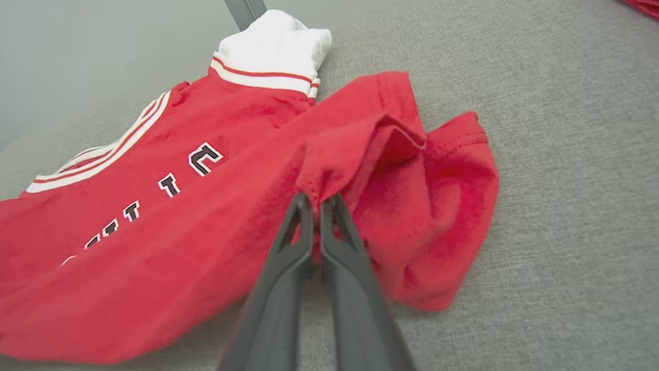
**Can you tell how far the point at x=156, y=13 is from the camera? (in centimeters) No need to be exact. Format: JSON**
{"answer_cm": 65}

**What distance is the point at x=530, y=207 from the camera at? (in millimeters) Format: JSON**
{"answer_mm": 158}

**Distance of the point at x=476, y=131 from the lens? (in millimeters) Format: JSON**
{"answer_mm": 159}

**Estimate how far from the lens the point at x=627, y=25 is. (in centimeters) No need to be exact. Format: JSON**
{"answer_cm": 21}

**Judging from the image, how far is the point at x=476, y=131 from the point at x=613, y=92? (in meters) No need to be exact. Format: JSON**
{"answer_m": 0.09}

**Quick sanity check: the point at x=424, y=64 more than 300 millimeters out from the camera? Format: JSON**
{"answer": false}

